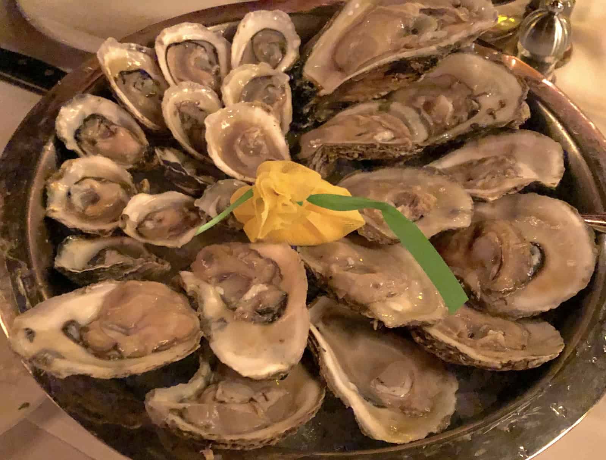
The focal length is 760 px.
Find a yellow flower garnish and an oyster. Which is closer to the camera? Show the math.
Yellow flower garnish: pixel (292, 207), depth: about 40.5 cm
Oyster: pixel (422, 115), depth: about 49.4 cm
Depths: 40.5 < 49.4
Answer: yellow flower garnish
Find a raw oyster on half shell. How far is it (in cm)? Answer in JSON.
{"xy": [107, 330], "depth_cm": 39.0}
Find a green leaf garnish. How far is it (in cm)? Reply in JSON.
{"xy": [406, 240], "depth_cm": 36.4}
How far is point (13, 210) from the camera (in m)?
0.433
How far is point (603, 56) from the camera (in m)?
0.615
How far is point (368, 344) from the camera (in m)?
0.421
